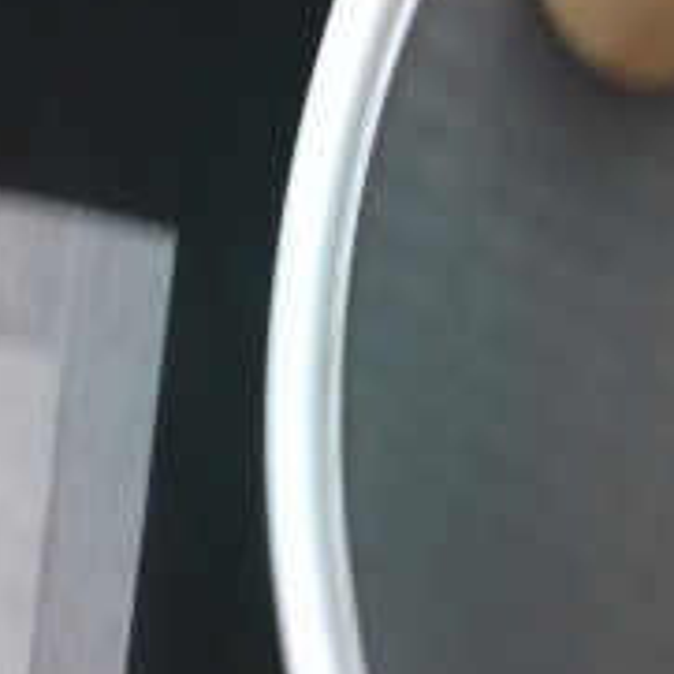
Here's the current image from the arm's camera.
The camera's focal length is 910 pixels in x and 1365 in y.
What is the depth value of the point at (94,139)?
The depth is 40cm.
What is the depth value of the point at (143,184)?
The depth is 40cm.
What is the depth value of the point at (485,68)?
The depth is 22cm.
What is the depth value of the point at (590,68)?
The depth is 22cm.
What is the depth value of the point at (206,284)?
The depth is 40cm.
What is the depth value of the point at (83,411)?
The depth is 40cm.
